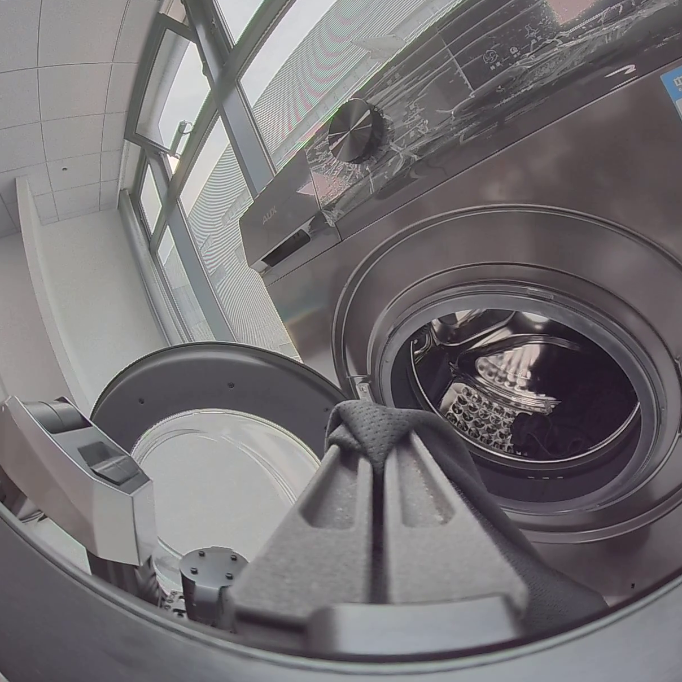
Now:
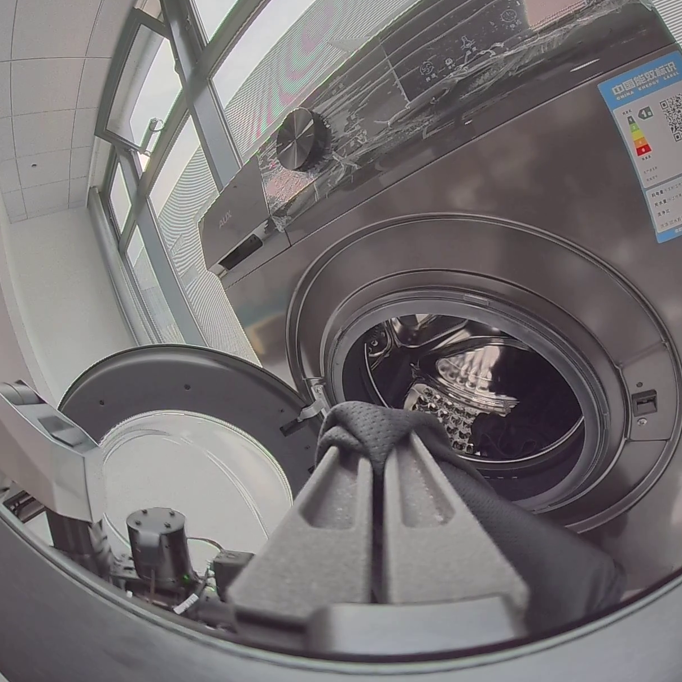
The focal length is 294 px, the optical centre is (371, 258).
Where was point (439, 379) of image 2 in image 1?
[478, 378]
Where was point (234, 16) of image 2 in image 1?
[259, 18]
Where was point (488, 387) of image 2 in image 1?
[527, 386]
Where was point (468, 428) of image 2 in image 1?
[508, 428]
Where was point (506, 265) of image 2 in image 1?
[570, 257]
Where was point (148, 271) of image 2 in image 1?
[179, 270]
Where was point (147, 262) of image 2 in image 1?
[177, 262]
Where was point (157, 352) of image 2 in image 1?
[199, 349]
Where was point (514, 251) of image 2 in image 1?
[579, 243]
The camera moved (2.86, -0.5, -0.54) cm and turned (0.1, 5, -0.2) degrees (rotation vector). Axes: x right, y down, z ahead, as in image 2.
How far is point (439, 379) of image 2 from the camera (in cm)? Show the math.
Same point in image 1: (478, 378)
Lens distortion: too large to triangulate
Depth ~ 63.4 cm
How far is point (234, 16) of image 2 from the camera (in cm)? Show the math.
Same point in image 1: (259, 18)
Lens distortion: too large to triangulate
Depth ~ 119.5 cm
